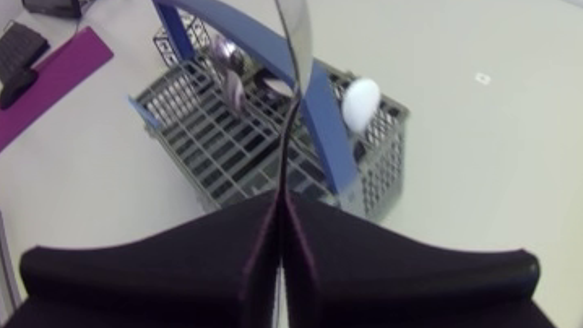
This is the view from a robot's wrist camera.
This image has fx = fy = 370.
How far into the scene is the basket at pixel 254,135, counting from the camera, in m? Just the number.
0.276
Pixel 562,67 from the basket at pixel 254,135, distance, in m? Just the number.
0.407
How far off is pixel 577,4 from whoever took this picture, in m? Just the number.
0.440
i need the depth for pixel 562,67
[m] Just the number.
0.376
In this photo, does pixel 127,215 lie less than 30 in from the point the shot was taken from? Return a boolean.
True
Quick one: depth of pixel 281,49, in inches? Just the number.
7.1
